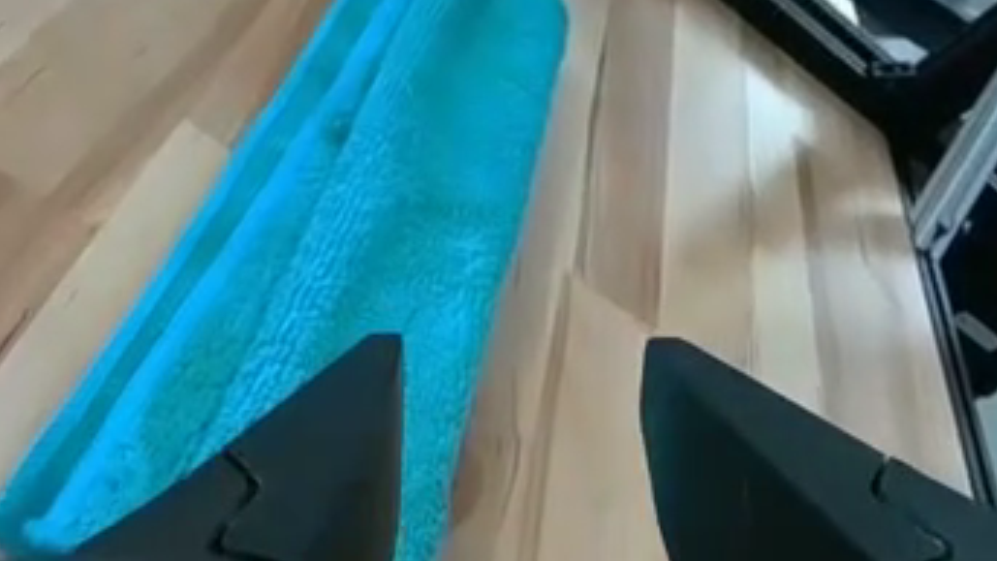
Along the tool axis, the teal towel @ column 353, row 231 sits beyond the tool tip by 6 inches.
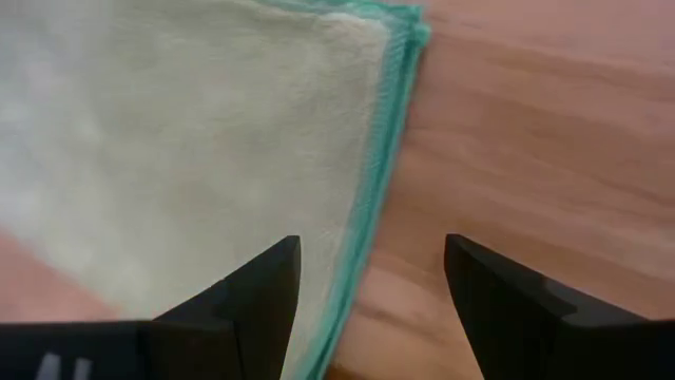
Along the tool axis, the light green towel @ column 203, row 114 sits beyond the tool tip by 2 inches.
